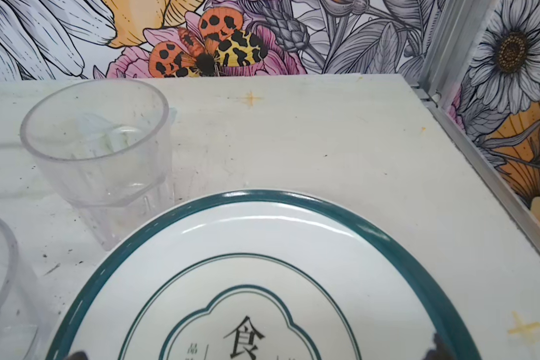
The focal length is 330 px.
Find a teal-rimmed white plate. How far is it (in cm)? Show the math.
Pixel: (256, 320)
Opposite edges: (59, 327), (462, 321)
Size in pixels = √((462 − 59)² + (327 − 321)²) = 403 px
Physical size ≈ 19.3 cm
Depth = focal length × physical size / size in pixels = 330 × 19.3 / 403 = 15.8 cm
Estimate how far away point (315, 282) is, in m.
0.186
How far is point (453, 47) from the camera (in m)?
0.413
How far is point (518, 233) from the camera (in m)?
0.258
